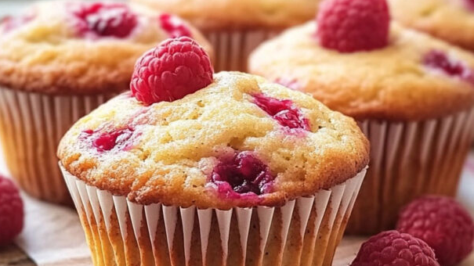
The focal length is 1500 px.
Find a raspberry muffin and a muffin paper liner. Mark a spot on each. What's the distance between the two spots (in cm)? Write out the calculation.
Raspberry muffin: pixel (215, 190), depth ≈ 35.1 cm
Muffin paper liner: pixel (218, 253), depth ≈ 36.1 cm
Offset in the image plane ≈ 1.6 cm
Depth offset = 36.1 - 35.1 = 1.0 cm
Straight-line distance = √(offset in the image plane² + depth offset²) = √(1.6² + 1.0²) = 1.9 cm
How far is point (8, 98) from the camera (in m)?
0.454
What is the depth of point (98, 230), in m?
0.376
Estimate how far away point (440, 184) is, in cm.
44.6
